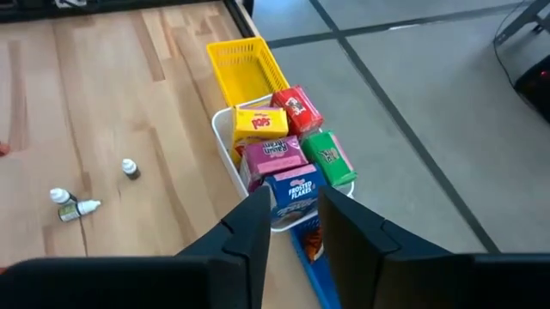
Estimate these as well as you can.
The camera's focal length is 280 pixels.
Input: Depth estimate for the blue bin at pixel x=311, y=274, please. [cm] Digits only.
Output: 38.2
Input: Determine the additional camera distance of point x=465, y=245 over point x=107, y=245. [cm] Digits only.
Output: 104.0
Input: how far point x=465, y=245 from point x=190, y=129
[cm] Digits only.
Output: 155.4
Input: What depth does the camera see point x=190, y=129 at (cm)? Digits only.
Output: 48.4
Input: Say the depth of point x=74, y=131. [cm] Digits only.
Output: 44.2
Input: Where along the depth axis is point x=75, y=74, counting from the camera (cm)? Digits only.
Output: 49.2
